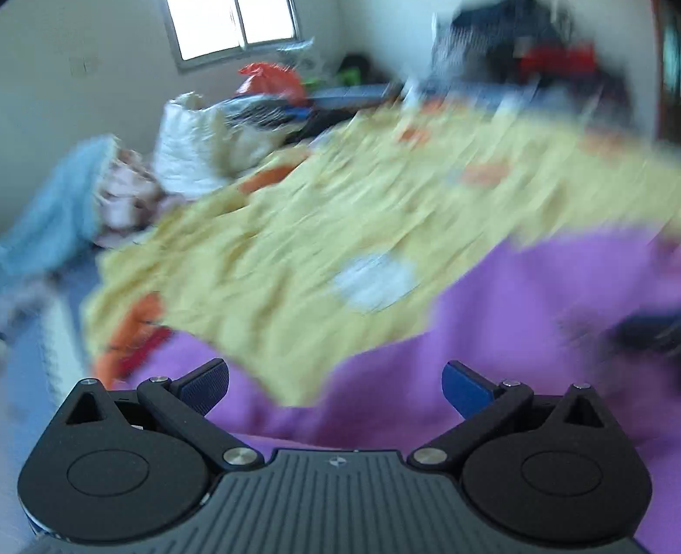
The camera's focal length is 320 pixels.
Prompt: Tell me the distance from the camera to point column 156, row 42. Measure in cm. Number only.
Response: 135.8

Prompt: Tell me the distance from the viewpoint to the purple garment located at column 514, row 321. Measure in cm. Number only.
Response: 16.4

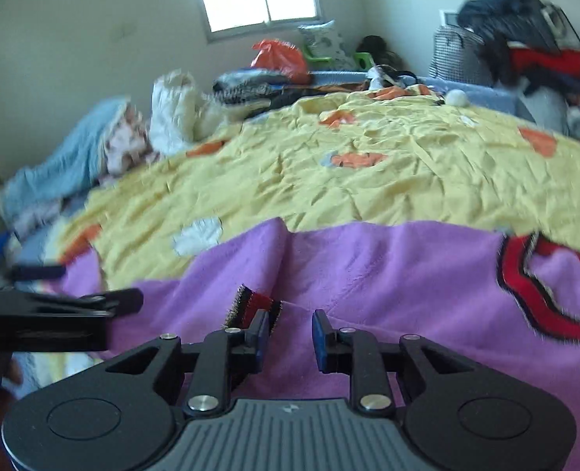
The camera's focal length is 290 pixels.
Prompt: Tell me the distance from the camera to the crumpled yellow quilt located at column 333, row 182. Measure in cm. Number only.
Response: 35.1

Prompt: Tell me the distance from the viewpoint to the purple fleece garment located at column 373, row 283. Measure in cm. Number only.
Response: 20.7

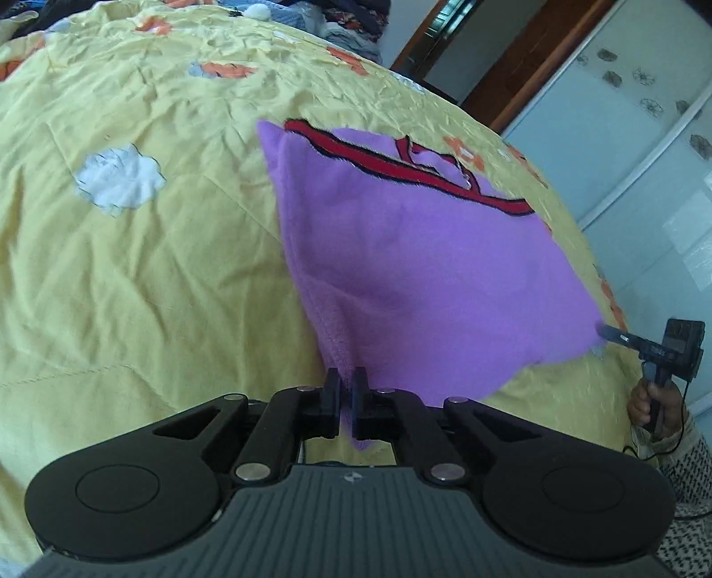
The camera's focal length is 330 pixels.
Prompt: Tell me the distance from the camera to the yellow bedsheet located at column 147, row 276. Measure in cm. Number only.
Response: 15.7

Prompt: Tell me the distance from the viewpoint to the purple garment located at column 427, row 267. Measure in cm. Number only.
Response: 25.9

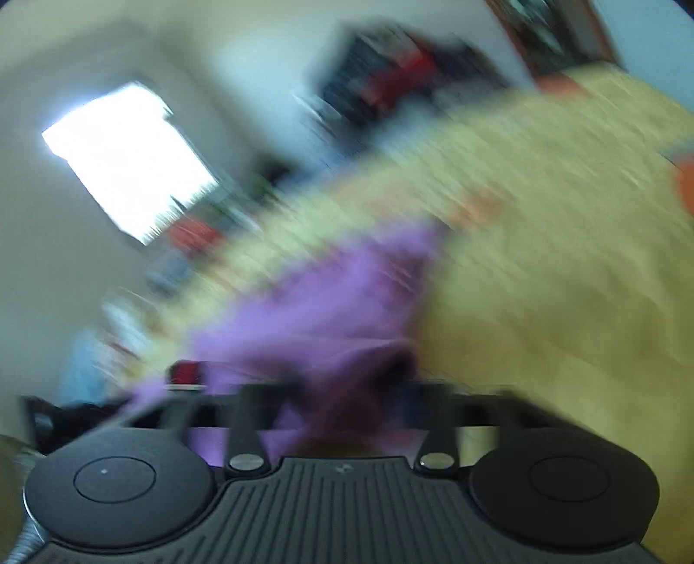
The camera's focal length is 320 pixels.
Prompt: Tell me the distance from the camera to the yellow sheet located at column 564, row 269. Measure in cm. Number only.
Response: 18.8

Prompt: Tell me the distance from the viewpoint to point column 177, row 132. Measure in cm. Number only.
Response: 257.0

